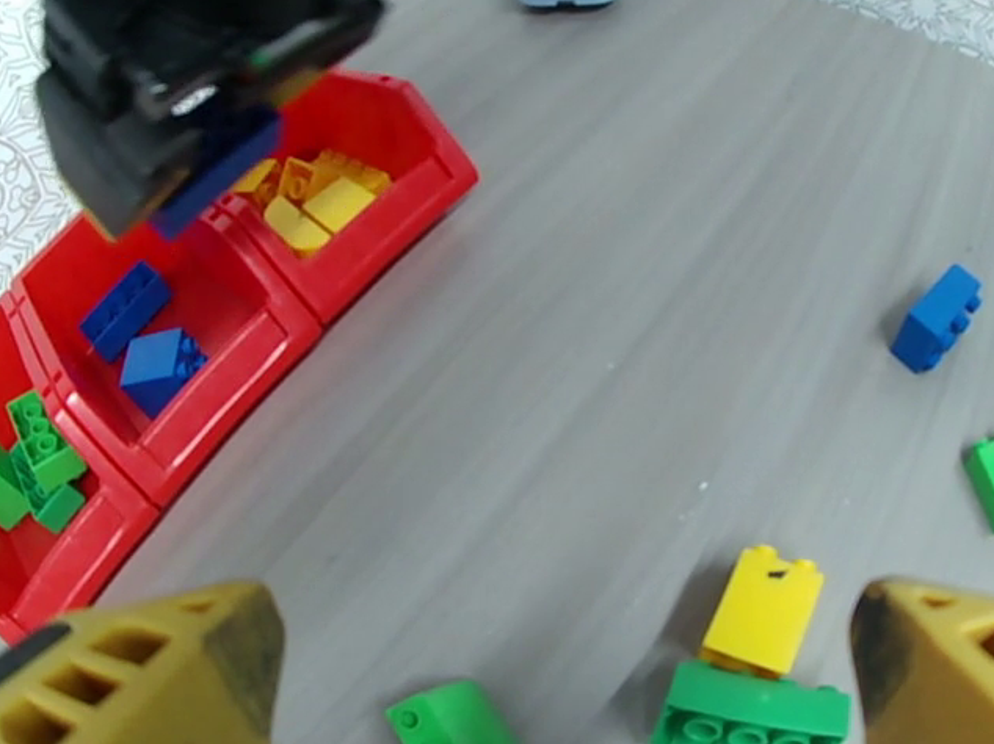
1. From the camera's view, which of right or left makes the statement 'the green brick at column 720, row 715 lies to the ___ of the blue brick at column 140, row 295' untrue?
left
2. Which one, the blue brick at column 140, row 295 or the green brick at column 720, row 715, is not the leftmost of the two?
the green brick
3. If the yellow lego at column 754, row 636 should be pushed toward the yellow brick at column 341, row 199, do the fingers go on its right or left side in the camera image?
right
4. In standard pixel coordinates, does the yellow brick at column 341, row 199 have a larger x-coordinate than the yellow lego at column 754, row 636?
no
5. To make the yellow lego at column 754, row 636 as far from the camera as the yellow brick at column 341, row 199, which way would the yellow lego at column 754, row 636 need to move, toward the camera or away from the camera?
away from the camera
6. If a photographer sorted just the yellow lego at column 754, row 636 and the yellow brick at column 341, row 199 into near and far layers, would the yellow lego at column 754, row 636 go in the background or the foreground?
the foreground
